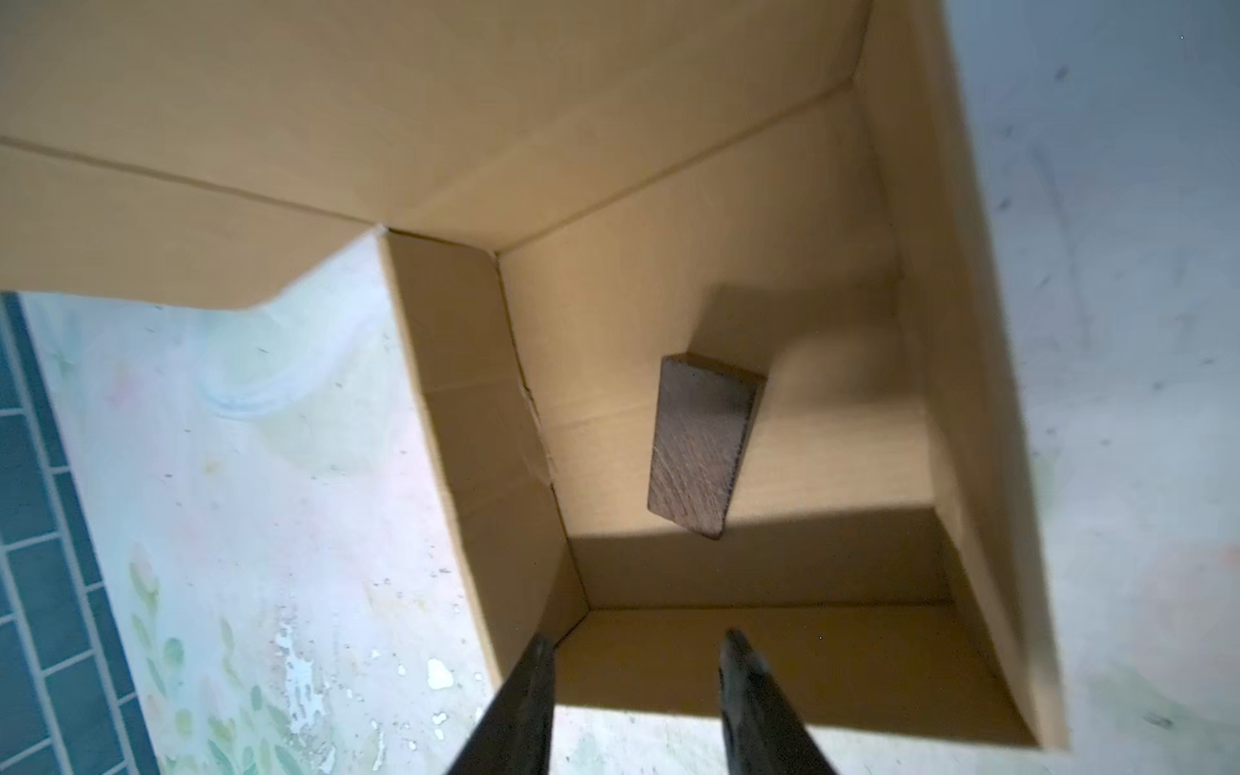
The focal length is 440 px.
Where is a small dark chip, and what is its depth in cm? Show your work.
Pixel: (705, 444)
Endpoints: (671, 521), (718, 359)
Size in the image = sqrt((718 - 671)^2 + (521 - 359)^2) = 169 px
Actual size ≈ 5.9 cm
Distance from the camera = focal length * actual size / size in the image = 440 * 5.9 / 169 = 15.4 cm
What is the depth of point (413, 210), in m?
0.134
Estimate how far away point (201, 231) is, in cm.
12.1
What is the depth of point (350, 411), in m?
0.243
